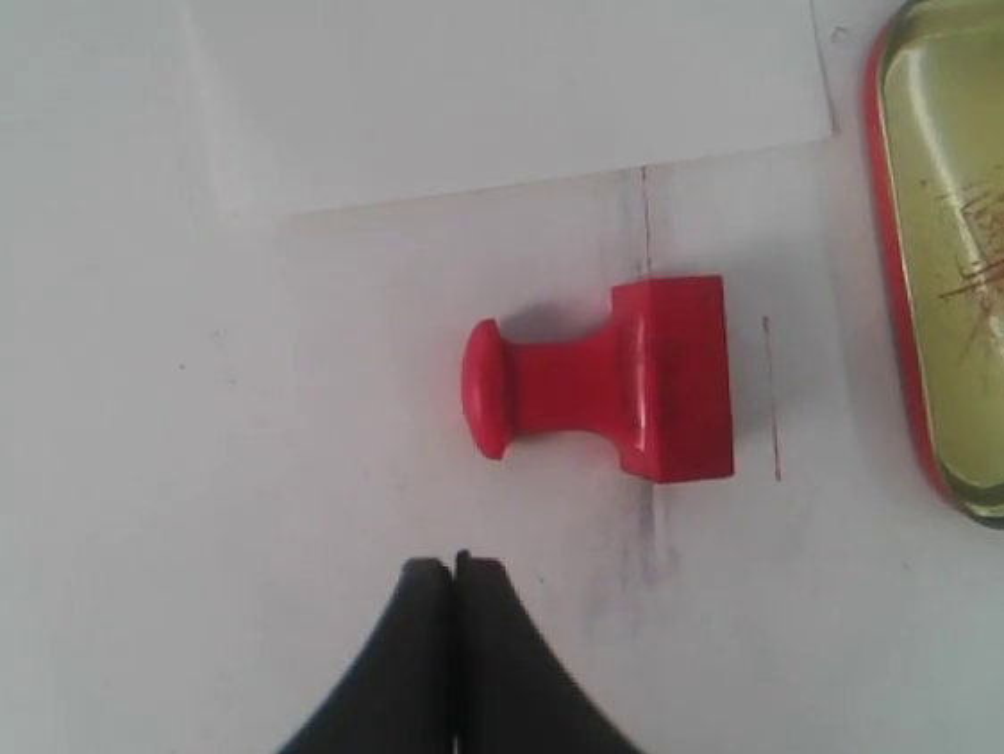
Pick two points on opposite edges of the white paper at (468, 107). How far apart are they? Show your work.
Actual span ≈ 14.4 cm
Edges: (202, 107), (826, 107)
Apparent span = 826 - 202 = 624 px
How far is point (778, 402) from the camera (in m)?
0.21
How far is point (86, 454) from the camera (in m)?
0.17
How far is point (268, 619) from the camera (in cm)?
17.6
